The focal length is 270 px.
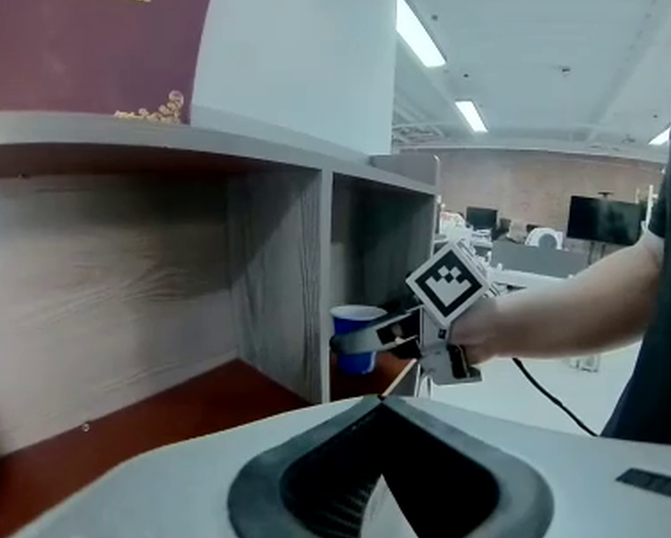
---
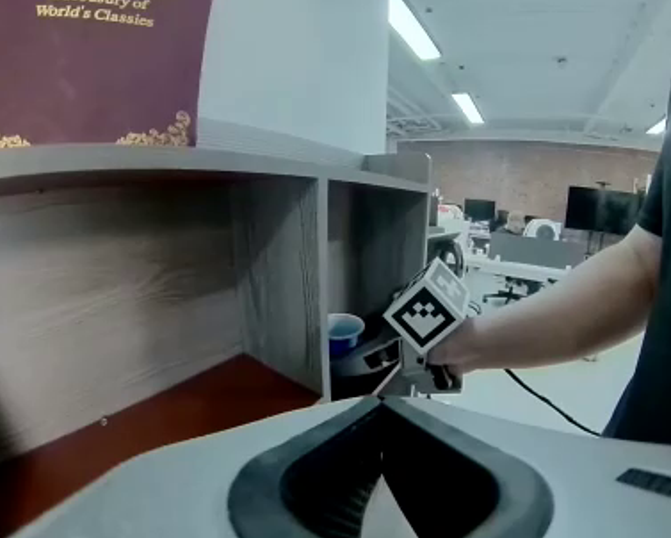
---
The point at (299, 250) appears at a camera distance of 0.23 m.
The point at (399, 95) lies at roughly 3.49 m from the camera.
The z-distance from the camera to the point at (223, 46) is 0.24 m.
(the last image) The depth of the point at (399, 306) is 0.28 m.
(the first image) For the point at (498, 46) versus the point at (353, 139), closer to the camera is the point at (353, 139).
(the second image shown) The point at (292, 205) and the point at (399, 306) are 0.15 m apart.
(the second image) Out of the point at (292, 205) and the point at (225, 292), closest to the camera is the point at (292, 205).
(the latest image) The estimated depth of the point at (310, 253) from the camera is 0.23 m.
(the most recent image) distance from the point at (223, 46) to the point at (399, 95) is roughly 4.15 m
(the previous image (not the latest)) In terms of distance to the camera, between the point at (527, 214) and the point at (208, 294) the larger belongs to the point at (527, 214).
